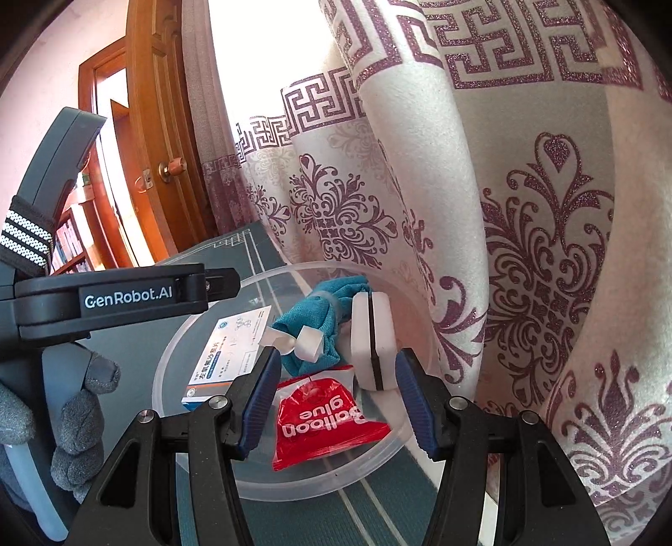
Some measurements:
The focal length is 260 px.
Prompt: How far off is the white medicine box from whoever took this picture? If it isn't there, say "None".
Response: 190mm

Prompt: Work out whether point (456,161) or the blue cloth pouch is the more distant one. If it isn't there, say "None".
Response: the blue cloth pouch

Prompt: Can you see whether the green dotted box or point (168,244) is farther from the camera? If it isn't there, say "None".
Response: None

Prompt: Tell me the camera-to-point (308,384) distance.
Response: 153mm

